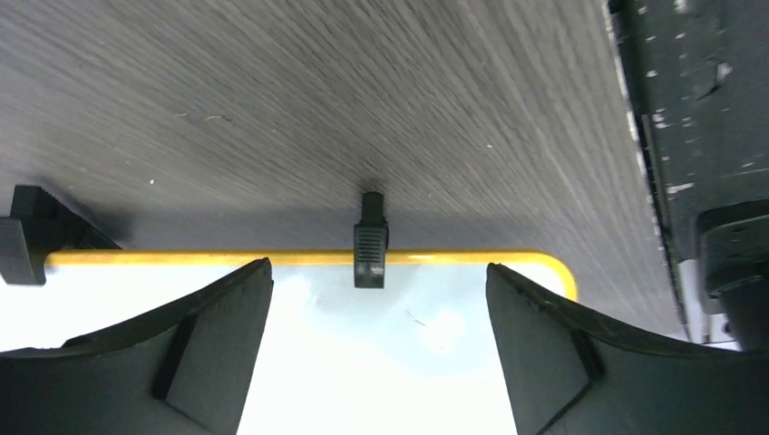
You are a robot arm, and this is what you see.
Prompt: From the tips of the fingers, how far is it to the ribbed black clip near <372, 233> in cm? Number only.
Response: 1.8

